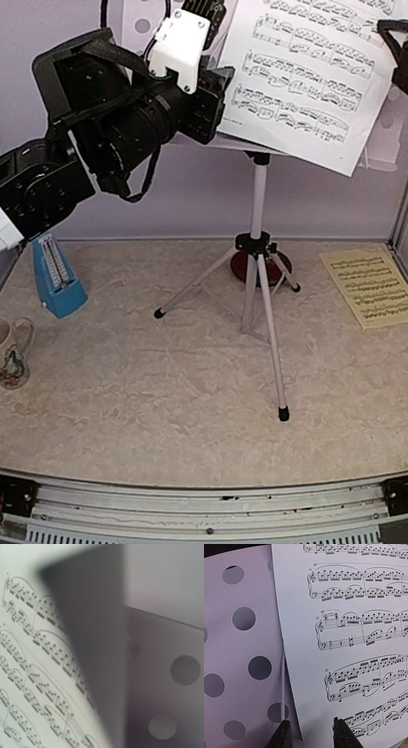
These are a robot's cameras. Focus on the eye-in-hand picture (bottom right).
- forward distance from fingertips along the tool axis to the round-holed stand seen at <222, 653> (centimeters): 3.6
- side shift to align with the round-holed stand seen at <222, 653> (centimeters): left by 7.2
